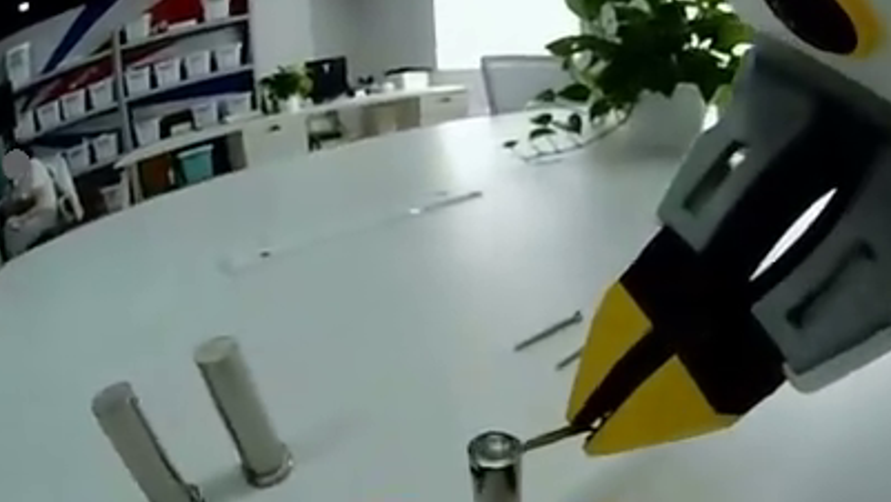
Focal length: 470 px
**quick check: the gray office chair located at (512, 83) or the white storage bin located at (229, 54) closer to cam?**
The gray office chair.

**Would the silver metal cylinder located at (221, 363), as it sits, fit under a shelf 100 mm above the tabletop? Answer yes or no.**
Yes.

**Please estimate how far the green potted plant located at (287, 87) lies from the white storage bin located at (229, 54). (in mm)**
1953 mm.

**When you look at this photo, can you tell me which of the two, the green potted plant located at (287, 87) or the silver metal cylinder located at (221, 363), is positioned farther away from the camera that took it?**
The green potted plant.

